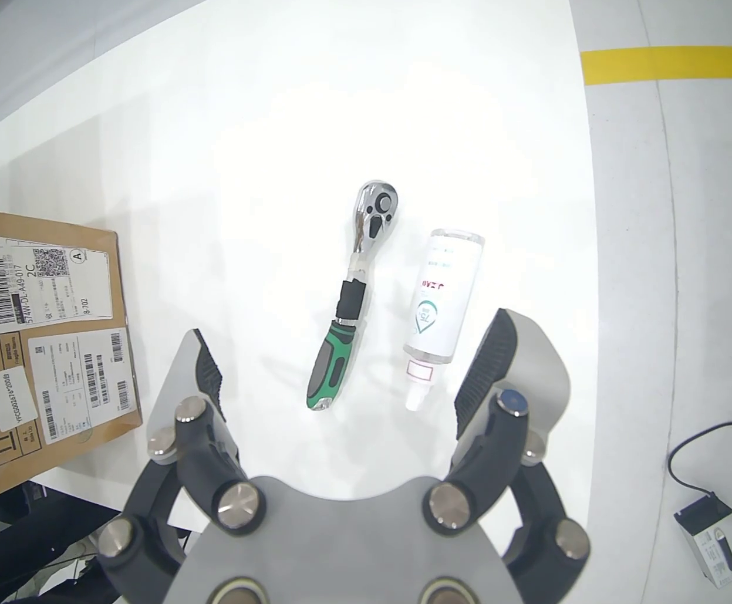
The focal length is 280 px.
Question: Which one's nearer, the surface at x=215, y=46 or the small white spray bottle near x=442, y=296?
Answer: The small white spray bottle near x=442, y=296

Question: How far does the ratchet wrench near x=355, y=296 lie from the point of view of this shot?
Answer: About 23.6 cm

Question: Who's closer to the camera, the surface at x=498, y=131 or the surface at x=221, y=243?
Answer: The surface at x=498, y=131

Question: Can you tell me whether the surface at x=144, y=384 or the surface at x=280, y=105 is closer to the camera?
Answer: The surface at x=280, y=105

